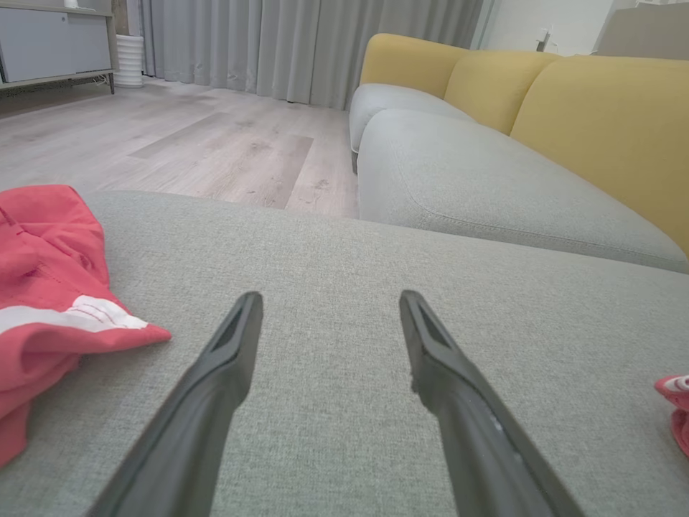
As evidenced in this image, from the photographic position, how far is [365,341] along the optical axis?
0.220 m

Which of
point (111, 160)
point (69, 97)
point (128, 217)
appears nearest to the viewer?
point (128, 217)

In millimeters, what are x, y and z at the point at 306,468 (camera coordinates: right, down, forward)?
(-17, 92, 148)

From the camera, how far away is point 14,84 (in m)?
1.601

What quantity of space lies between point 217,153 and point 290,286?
1.633m

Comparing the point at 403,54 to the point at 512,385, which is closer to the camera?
the point at 512,385

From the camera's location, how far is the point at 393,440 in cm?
16.6

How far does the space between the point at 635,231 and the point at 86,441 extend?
0.816m

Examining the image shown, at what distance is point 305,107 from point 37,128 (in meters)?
2.149

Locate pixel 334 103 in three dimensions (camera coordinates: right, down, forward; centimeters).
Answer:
(-10.5, -151.8, 349.5)

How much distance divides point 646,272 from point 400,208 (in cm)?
36.5

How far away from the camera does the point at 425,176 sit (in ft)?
2.270

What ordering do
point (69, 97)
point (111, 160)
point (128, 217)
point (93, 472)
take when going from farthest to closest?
point (69, 97), point (111, 160), point (128, 217), point (93, 472)

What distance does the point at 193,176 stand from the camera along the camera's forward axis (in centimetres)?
139.7

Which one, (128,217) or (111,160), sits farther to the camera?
(111,160)

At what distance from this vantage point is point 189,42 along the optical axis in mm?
3214

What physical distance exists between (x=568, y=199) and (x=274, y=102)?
3068 mm

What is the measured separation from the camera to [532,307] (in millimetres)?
284

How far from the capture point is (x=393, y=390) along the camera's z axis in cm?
19.1

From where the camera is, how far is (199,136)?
1.888m

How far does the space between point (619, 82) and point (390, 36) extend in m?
1.937

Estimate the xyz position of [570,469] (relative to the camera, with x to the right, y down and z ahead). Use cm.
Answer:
(11.2, 10.4, 16.9)

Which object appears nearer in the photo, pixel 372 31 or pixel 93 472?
pixel 93 472
